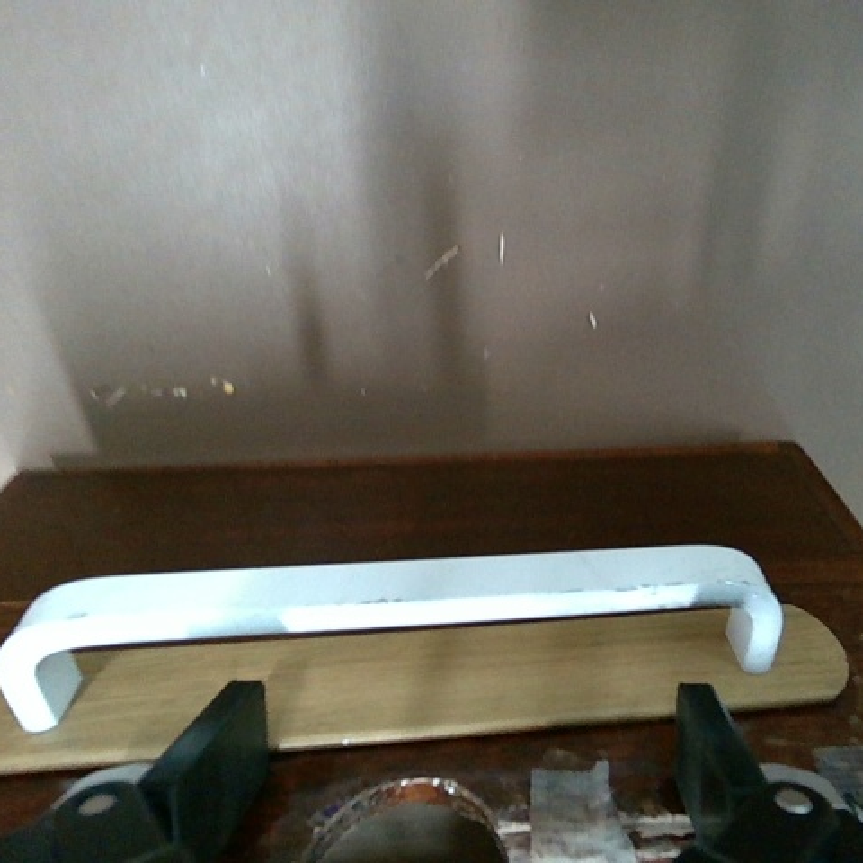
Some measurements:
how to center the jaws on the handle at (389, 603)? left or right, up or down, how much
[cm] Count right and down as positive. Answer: [-1.8, -2.6]
